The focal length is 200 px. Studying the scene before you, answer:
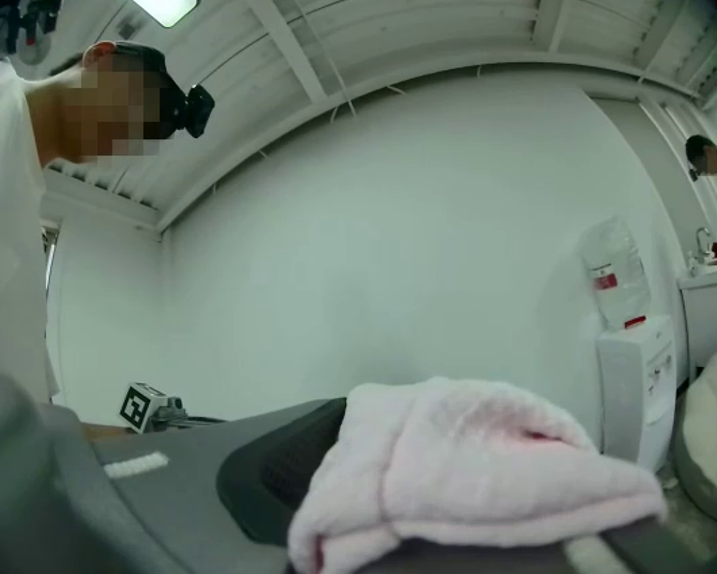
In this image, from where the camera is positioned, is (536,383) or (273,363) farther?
(273,363)

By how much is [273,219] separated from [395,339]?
1061mm

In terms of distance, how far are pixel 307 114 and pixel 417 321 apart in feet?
4.904

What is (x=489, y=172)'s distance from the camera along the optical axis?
935mm

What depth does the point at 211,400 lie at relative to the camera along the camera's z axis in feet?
3.989

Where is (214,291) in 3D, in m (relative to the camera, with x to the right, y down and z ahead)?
(-1.070, 0.021, 1.332)

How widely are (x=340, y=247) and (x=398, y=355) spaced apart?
2.102 feet

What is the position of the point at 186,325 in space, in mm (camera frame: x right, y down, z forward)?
(-1469, 305, 1406)

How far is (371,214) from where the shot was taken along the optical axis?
3.555 ft

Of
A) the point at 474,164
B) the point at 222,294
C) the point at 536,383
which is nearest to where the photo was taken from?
the point at 536,383

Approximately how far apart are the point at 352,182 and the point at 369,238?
1.286 ft

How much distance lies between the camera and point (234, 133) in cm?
119.9

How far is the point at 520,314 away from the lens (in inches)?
31.39

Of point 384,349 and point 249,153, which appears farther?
point 249,153

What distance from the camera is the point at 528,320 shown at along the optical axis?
78.1cm

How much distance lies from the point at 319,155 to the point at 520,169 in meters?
1.229

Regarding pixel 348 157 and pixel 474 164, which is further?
pixel 348 157

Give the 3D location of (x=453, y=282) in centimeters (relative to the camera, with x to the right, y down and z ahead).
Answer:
(45.0, -2.6, 91.4)

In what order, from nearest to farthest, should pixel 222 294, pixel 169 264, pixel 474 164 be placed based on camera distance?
pixel 474 164 → pixel 222 294 → pixel 169 264

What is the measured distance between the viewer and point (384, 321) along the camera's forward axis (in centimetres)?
97.9

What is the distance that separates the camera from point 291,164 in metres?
1.315

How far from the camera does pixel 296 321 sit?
110.3 centimetres

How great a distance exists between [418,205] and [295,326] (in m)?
0.939
